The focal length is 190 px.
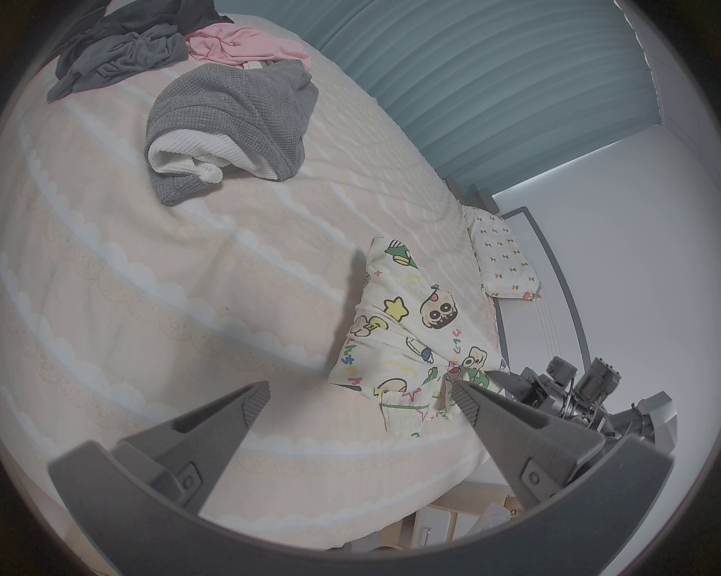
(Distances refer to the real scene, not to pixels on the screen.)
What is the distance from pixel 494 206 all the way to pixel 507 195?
0.202m

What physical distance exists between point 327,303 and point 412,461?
0.255m

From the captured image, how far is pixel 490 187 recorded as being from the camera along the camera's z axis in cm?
139.3

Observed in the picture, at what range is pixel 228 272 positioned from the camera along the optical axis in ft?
0.468

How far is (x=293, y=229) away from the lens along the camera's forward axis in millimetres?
202

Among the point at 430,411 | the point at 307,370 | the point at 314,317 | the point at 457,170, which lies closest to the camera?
the point at 307,370

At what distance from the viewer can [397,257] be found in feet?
0.635

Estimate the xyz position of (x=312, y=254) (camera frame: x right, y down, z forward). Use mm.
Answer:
(-52, -38, 211)

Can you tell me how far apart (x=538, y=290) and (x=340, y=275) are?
1206mm

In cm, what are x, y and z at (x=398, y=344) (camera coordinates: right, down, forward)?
(3.5, 4.9, 16.6)

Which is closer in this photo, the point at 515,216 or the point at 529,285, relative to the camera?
the point at 529,285

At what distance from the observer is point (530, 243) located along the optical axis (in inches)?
40.28

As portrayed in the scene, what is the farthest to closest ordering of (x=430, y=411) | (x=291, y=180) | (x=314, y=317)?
(x=430, y=411), (x=291, y=180), (x=314, y=317)

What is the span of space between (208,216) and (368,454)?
0.288 metres

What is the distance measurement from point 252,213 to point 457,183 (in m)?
1.822

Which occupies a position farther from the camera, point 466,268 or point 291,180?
point 466,268

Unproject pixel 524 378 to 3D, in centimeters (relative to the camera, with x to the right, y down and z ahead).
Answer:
(24.3, 13.3, 21.6)

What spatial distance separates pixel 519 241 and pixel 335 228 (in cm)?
141.4

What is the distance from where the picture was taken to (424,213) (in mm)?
527

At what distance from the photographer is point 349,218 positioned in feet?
0.903

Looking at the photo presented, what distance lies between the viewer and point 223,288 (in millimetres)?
136

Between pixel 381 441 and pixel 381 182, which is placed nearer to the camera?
pixel 381 441

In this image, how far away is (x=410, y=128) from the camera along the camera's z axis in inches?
43.10
